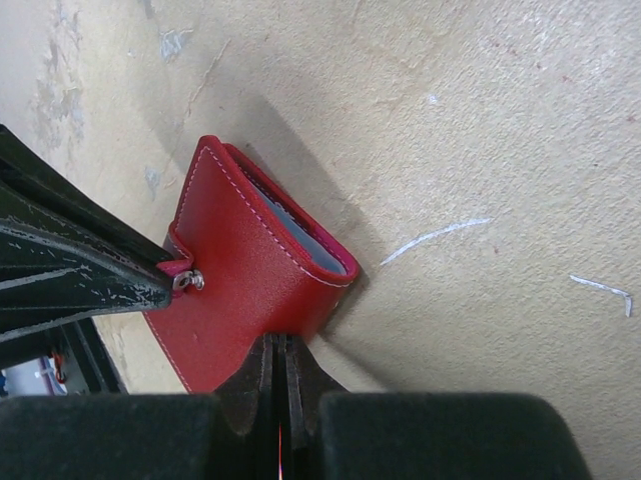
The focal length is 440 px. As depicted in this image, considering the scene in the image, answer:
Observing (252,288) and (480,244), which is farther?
(252,288)

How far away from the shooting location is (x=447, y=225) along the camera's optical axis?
0.382ft

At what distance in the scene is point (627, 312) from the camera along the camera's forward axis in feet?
0.303

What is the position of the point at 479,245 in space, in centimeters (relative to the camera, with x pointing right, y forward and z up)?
(3.9, 11.2, -0.1)

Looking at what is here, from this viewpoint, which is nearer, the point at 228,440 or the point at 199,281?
the point at 228,440

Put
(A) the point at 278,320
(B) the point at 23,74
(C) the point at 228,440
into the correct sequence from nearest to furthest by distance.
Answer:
(C) the point at 228,440
(A) the point at 278,320
(B) the point at 23,74

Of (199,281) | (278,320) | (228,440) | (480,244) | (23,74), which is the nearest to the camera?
(228,440)

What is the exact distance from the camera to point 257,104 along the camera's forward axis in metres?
0.158

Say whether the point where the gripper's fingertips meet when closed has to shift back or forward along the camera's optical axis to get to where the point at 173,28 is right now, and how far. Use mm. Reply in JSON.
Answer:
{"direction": "forward", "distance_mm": 39}

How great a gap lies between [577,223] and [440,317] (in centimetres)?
4.3

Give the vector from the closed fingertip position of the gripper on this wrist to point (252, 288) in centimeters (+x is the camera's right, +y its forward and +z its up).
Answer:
(-0.9, -0.5, 1.2)

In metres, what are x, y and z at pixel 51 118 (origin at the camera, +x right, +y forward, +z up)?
(-0.211, 0.324, 0.096)

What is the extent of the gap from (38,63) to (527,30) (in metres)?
0.361

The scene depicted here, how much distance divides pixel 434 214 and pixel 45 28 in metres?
0.323

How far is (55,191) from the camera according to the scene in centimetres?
13.5

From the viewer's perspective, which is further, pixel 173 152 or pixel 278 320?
pixel 173 152

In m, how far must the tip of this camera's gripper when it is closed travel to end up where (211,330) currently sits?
0.033

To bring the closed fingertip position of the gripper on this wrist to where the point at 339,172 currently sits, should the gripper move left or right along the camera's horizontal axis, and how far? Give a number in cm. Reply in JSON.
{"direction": "right", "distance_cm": 1.9}

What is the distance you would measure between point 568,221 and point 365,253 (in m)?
0.057

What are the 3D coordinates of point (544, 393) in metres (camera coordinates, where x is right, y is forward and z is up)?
(0.054, 0.107, -0.037)

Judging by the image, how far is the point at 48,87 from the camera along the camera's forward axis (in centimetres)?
31.6

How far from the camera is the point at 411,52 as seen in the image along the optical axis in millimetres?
114

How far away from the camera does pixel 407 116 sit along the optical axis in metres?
0.119

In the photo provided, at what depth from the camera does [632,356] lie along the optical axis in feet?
0.308

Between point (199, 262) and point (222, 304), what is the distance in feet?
0.061

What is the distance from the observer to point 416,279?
0.126 meters

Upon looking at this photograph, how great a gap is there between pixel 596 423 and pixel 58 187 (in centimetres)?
16.3
